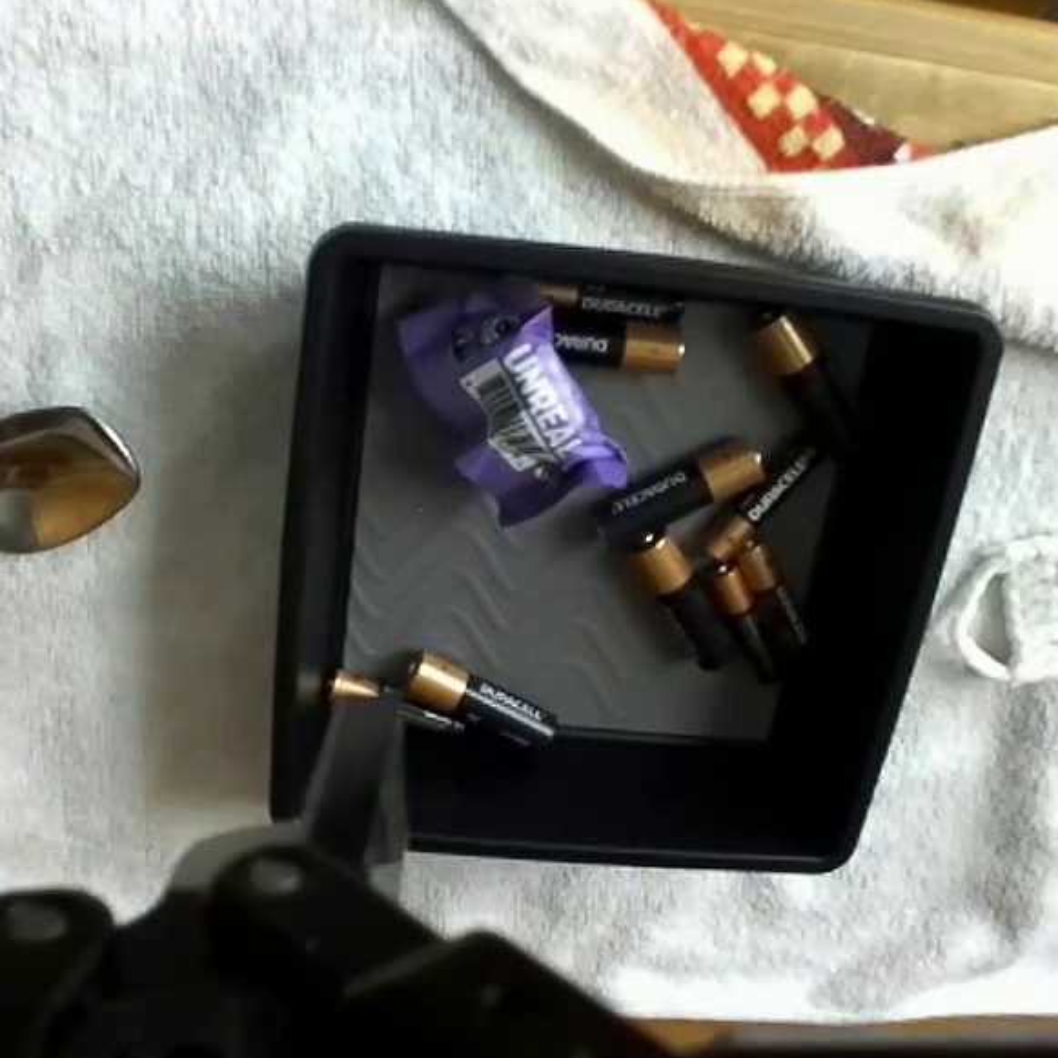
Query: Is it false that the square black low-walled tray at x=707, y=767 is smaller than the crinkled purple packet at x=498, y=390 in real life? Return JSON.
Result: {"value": "yes"}
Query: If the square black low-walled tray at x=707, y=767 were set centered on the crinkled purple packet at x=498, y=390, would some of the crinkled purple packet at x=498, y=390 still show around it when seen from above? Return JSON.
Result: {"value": "no"}
